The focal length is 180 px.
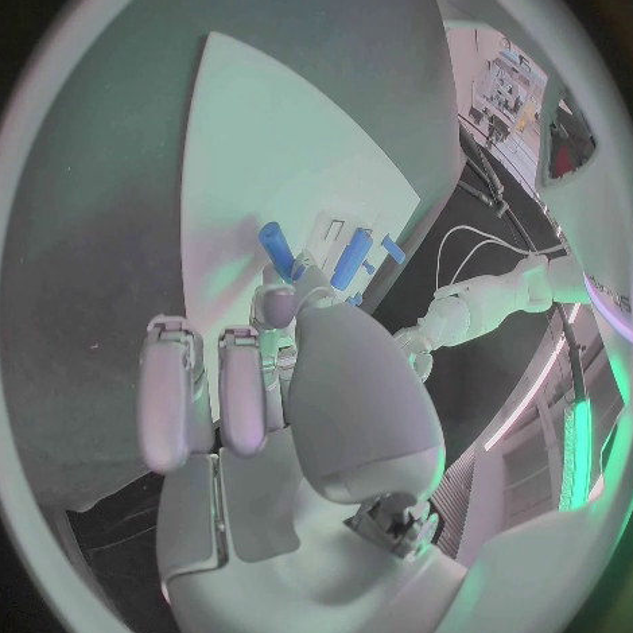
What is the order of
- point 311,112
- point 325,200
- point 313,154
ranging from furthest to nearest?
point 325,200 → point 313,154 → point 311,112

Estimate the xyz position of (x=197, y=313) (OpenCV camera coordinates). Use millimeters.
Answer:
(-91, -2, 122)

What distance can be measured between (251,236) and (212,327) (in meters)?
0.075

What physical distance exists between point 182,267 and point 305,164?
9.6cm

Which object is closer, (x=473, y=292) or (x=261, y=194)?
(x=261, y=194)

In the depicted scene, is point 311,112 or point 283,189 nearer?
point 311,112

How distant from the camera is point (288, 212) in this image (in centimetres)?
12.6

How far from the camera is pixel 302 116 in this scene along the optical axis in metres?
0.082

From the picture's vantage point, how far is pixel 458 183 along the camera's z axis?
0.520 m

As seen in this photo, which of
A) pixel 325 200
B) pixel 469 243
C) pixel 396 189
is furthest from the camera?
pixel 469 243

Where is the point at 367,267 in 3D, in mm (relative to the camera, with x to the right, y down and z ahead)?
(81, -63, 281)

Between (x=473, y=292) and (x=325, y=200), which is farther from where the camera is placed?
(x=473, y=292)

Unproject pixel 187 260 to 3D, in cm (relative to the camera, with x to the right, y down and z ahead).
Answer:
(-7.8, -2.7, 9.2)

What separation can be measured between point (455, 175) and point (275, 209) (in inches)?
24.96

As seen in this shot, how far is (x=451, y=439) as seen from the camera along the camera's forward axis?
0.852 m

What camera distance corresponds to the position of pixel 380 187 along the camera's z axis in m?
0.186

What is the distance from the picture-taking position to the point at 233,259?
4.65 inches

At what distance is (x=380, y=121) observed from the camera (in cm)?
11.9

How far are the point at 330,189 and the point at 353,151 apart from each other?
33mm

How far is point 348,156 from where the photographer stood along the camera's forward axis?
0.126m

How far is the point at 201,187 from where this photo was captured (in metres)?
0.073

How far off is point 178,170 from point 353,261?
17.1 cm

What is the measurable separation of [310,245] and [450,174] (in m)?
0.497
